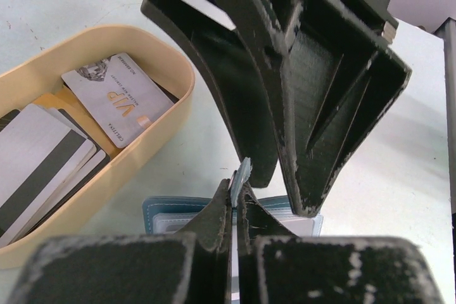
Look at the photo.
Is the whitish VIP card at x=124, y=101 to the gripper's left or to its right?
left
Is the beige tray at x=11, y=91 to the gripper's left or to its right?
left
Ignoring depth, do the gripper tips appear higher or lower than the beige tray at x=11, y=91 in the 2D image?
lower
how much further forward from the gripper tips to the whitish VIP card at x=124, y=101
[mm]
85 mm
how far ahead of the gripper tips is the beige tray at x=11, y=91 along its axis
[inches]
2.7 in
